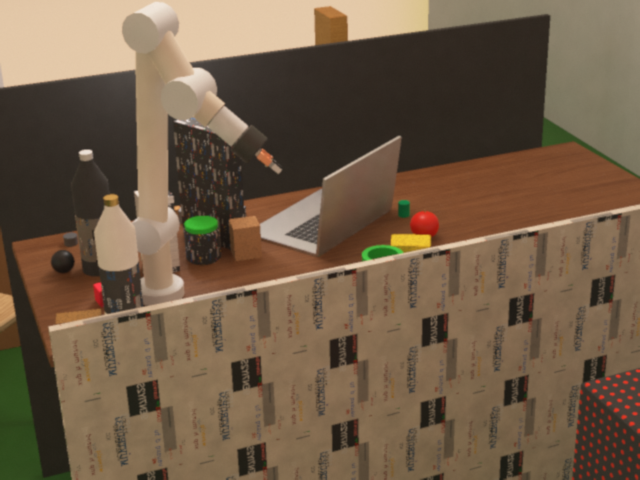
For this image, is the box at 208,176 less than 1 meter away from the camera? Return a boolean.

False

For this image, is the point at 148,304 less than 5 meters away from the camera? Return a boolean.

True

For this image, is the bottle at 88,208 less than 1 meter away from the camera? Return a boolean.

False

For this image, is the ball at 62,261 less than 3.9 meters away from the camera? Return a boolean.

True

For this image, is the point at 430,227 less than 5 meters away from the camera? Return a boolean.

True

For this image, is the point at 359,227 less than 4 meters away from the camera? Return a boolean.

True

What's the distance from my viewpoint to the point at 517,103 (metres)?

Close to 3.54 meters.

